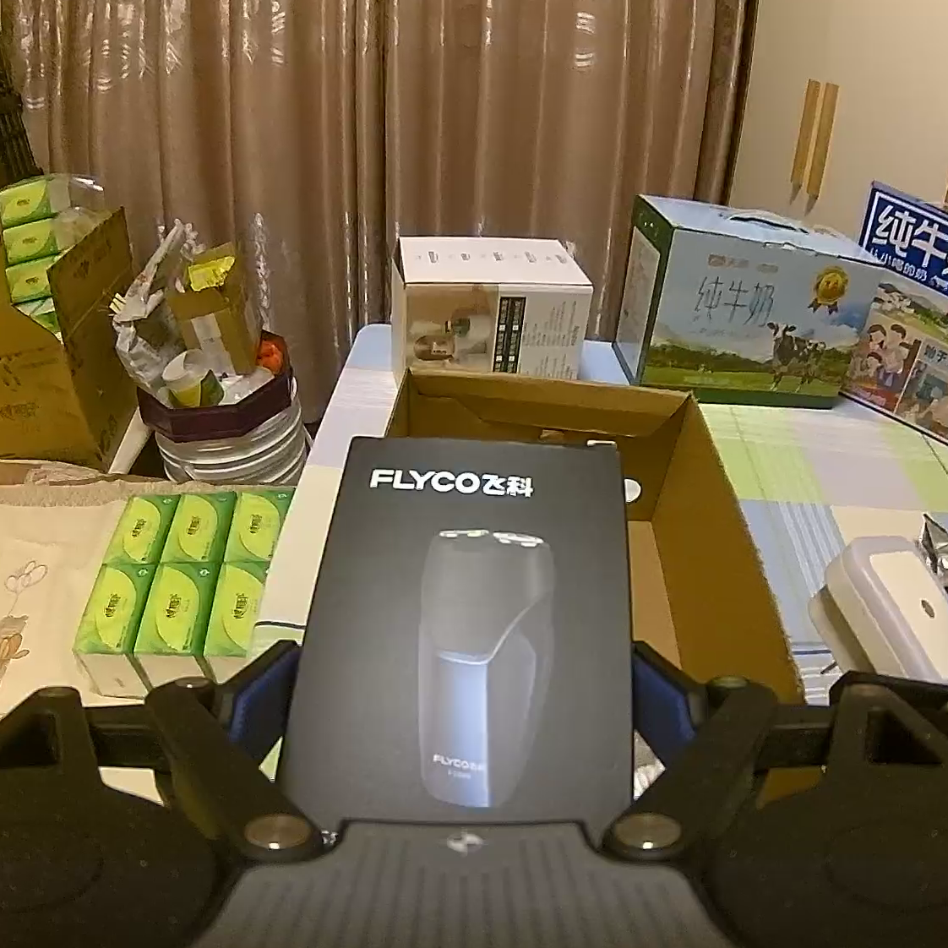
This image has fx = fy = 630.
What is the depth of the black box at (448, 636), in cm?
14.5
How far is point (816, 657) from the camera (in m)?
0.419
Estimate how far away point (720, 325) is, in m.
0.606
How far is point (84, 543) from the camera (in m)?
0.826
